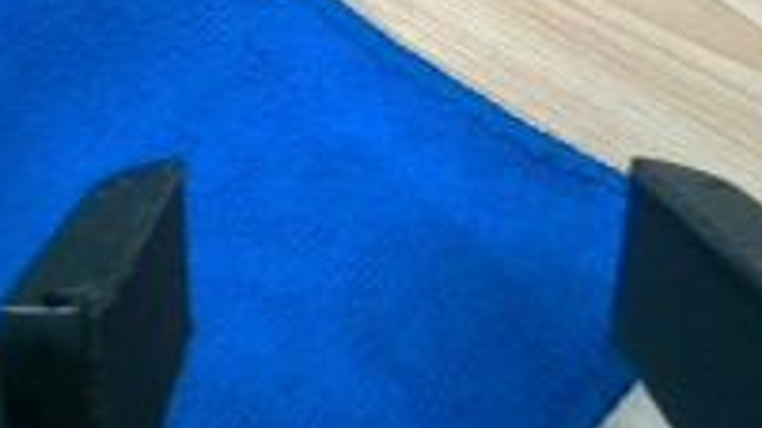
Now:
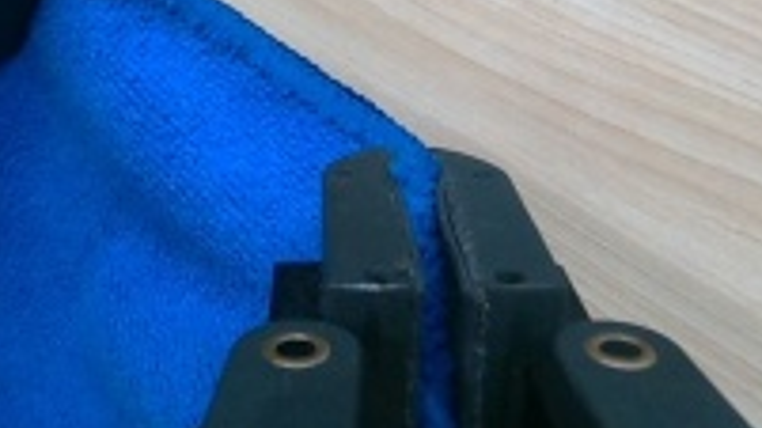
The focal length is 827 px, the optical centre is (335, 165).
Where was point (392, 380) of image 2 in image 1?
on the gripper
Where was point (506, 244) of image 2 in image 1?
on the gripper
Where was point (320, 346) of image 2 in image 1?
on the gripper
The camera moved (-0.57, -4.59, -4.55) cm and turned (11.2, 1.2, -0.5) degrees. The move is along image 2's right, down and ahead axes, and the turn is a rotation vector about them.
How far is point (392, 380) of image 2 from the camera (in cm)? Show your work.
Same point in image 1: it moves with the camera, so can't triangulate
Estimated depth ≈ 7.6 cm
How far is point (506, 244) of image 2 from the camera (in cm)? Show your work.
Same point in image 1: it moves with the camera, so can't triangulate
Estimated depth ≈ 8.3 cm
